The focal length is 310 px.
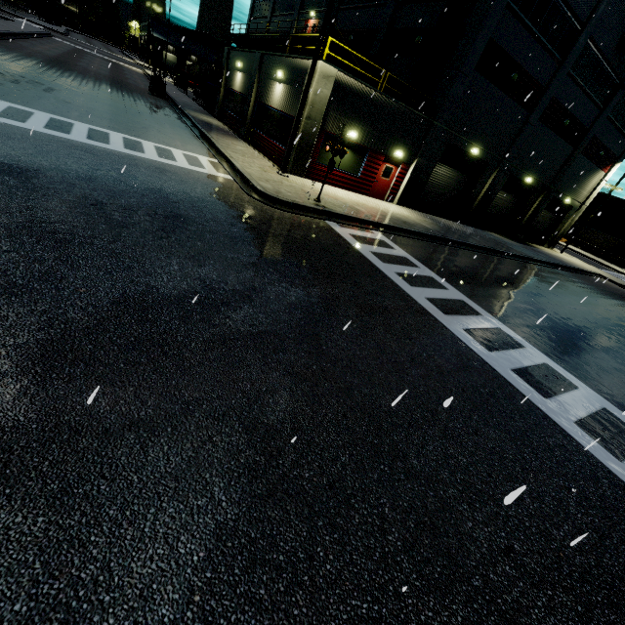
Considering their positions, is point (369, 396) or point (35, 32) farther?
point (35, 32)

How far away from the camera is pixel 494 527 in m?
3.50

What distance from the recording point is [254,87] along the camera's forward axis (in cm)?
2000

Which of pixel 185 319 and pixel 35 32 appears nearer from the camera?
pixel 185 319

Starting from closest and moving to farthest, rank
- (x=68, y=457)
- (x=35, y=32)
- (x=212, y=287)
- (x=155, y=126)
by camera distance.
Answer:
(x=68, y=457) → (x=212, y=287) → (x=155, y=126) → (x=35, y=32)

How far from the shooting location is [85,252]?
5082 millimetres

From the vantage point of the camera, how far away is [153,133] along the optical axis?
14.3 metres

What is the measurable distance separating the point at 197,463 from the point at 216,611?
1104 mm

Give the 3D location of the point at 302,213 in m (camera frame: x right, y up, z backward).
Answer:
(-0.38, 3.63, -11.44)

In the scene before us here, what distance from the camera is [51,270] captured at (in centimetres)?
446

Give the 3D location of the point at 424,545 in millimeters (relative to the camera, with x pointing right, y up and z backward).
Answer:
(1096, -2284, -3064)

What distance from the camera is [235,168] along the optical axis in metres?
13.3

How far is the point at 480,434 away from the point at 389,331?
2431 mm

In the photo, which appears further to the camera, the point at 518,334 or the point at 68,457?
the point at 518,334

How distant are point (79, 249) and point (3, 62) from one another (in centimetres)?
1956

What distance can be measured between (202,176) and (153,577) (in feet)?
38.0

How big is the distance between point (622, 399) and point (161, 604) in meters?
10.3

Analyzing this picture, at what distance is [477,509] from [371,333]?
3.21 meters

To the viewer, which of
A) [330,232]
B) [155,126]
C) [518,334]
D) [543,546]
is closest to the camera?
[543,546]

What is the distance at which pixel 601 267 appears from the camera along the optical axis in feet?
137

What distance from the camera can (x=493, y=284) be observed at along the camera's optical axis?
1287 cm

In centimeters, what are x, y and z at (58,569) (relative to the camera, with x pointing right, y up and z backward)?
(-170, -172, -209)

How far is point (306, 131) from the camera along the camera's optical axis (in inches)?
600
